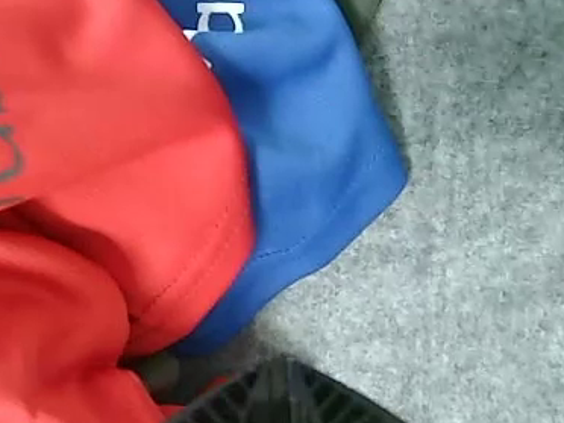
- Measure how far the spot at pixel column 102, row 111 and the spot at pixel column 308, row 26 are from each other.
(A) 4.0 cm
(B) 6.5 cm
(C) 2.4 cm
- (B) 6.5 cm
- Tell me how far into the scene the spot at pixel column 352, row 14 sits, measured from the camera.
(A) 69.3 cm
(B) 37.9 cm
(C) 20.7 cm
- (C) 20.7 cm
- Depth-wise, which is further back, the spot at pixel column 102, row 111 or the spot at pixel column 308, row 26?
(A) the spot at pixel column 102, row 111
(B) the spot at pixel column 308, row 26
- (B) the spot at pixel column 308, row 26
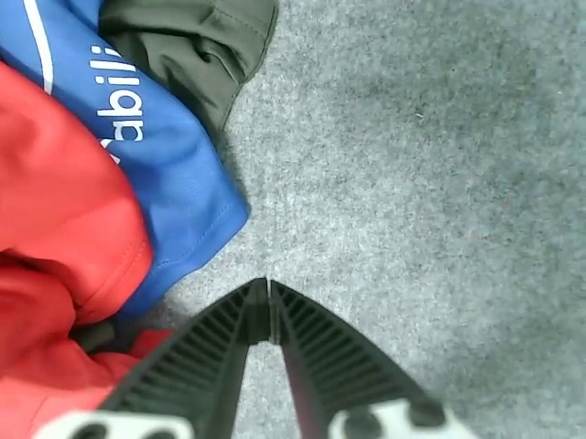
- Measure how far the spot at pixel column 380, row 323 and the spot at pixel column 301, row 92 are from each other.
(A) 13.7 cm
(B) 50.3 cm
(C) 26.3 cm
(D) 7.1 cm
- (A) 13.7 cm
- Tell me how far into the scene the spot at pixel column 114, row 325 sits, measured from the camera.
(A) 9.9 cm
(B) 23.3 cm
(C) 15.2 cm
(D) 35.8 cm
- (B) 23.3 cm
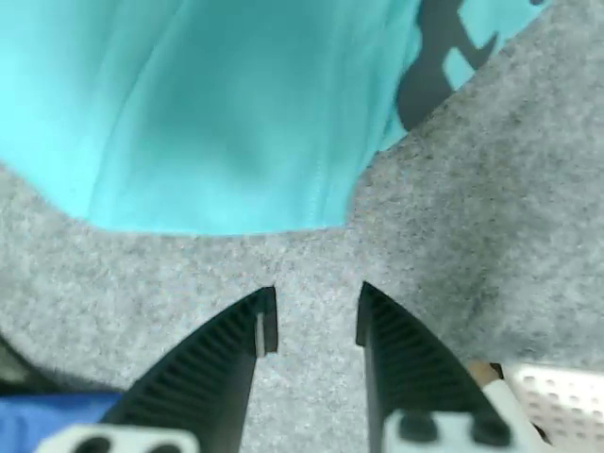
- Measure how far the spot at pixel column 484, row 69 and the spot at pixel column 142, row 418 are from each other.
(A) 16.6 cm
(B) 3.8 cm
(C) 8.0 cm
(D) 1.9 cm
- (A) 16.6 cm
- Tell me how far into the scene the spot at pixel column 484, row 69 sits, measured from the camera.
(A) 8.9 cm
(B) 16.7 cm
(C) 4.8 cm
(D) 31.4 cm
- (B) 16.7 cm
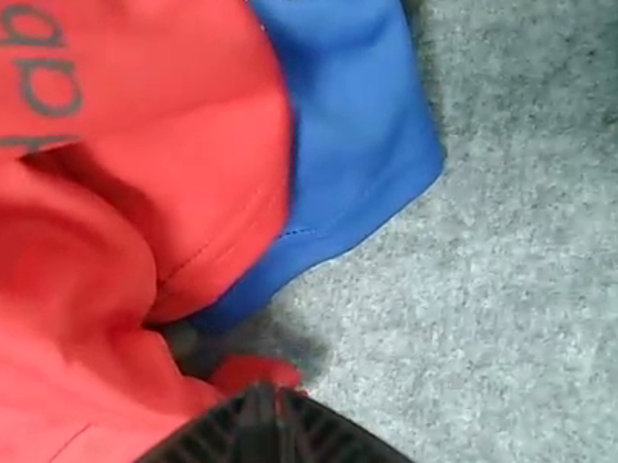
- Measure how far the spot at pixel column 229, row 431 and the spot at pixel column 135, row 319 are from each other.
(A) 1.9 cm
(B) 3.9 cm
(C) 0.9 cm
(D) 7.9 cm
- (D) 7.9 cm
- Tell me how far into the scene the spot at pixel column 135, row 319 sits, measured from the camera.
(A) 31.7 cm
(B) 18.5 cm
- (B) 18.5 cm
